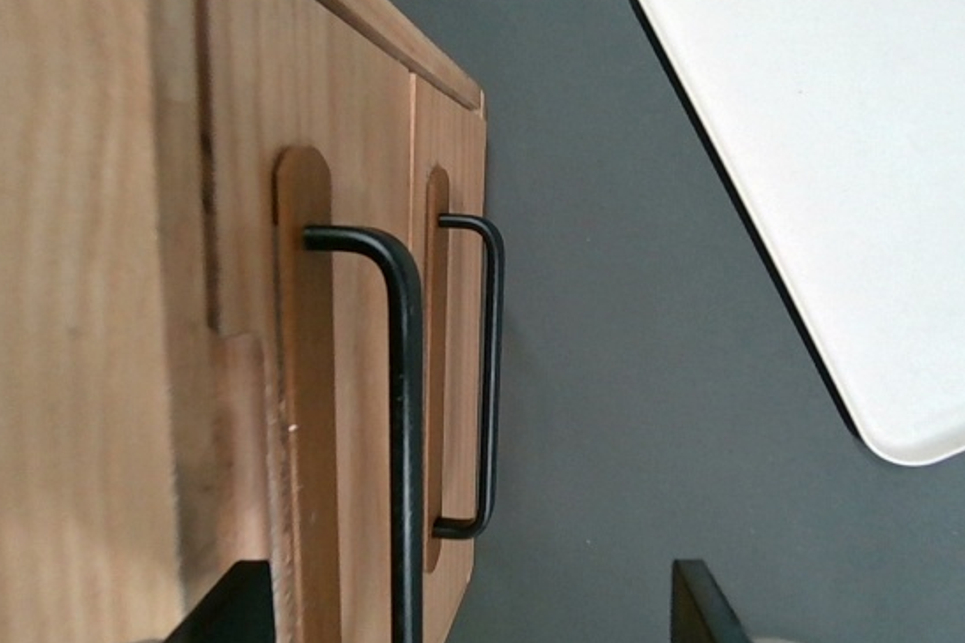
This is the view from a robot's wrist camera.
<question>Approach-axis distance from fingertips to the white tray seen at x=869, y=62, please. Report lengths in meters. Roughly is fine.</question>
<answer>About 0.27 m</answer>
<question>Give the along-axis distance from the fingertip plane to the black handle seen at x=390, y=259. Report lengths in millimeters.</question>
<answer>About 38 mm</answer>
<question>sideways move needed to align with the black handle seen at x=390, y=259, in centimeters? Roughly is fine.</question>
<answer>Left by 2 cm</answer>
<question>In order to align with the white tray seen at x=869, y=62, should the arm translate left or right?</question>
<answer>Right</answer>
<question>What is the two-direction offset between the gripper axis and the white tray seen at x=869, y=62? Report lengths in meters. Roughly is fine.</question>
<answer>Right by 0.22 m, then up by 0.19 m</answer>
